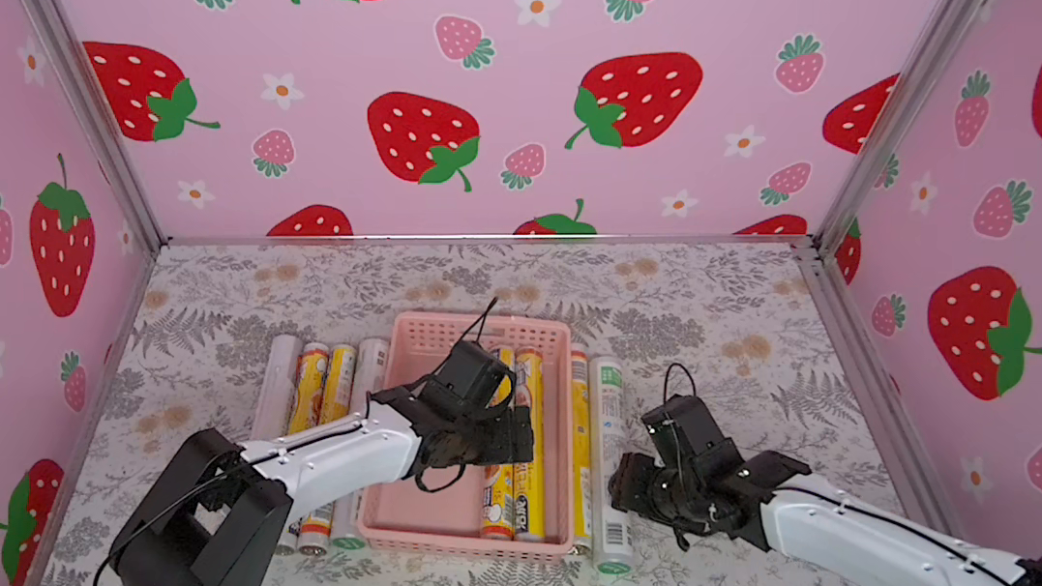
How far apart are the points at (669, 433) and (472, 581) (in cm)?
32.6
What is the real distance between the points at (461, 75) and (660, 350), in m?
0.514
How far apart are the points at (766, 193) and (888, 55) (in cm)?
27.3
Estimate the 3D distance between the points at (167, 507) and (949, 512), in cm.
101.2
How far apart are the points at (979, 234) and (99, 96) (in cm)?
122.1
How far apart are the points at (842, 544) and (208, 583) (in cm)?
46.7
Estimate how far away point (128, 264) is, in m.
1.213
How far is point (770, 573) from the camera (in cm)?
87.4
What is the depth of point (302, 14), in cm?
97.0
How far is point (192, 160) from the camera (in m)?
1.118
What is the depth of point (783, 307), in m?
1.150
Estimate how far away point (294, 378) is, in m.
1.019
